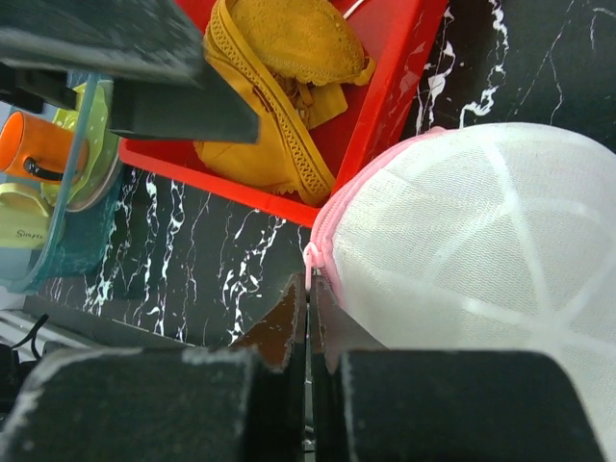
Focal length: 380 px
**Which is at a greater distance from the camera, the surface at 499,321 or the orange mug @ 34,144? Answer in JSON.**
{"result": "orange mug @ 34,144"}

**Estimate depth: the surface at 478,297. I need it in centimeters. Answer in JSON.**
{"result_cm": 14.3}

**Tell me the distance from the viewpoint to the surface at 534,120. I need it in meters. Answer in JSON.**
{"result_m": 0.260}

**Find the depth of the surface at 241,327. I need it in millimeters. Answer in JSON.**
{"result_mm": 368}

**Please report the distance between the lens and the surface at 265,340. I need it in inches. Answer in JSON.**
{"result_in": 3.3}

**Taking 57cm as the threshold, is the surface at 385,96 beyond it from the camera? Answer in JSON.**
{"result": false}

